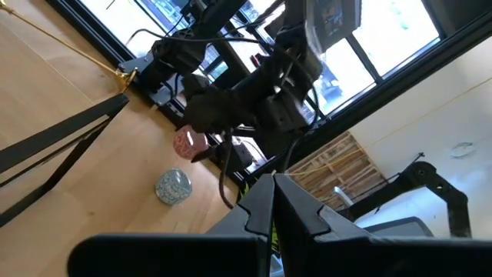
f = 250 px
Question: How far sideways must you move the gripper to be aligned with the thin black bar at (28, 147)?
Answer: left by 14.5cm

Question: What's the remaining forward stroke to the thin black bar at (28, 147)?
Answer: 4.3cm

